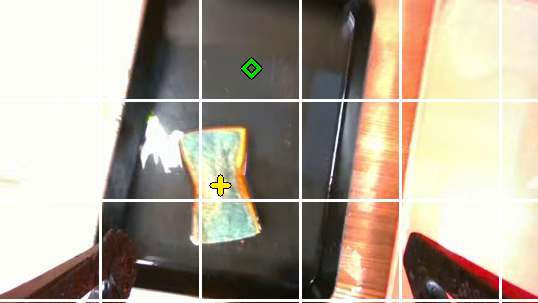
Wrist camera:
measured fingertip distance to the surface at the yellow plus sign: 16 cm.
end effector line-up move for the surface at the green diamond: Left by 2 cm / up by 3 cm.
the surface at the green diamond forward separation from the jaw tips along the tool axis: 20 cm.
